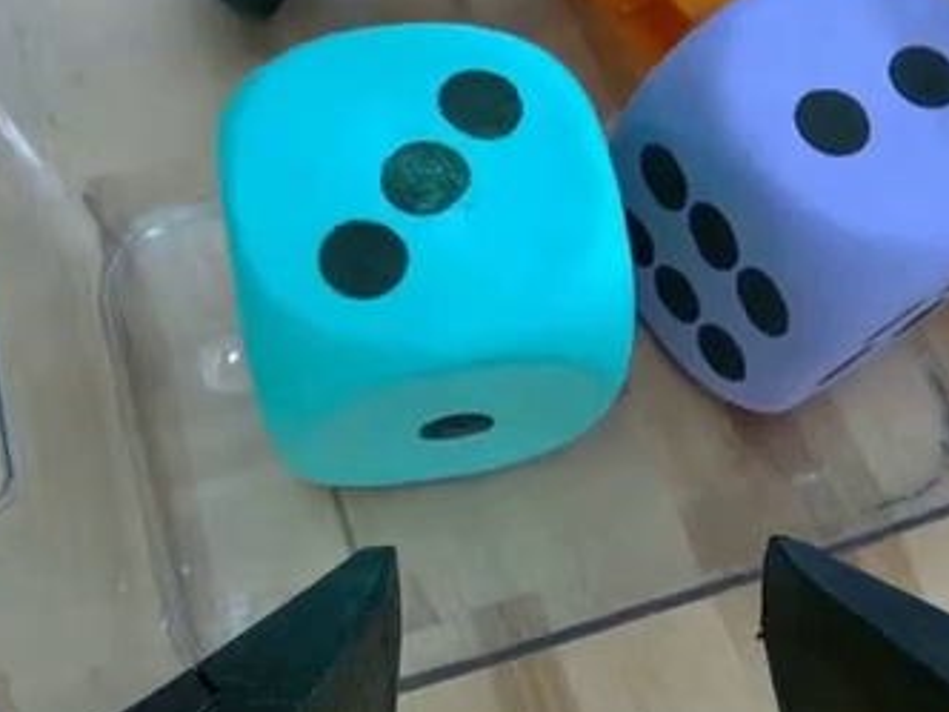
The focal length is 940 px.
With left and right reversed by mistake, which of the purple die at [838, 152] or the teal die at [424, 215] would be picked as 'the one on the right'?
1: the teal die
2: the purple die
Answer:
1
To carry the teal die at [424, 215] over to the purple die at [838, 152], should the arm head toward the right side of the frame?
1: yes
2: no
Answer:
1
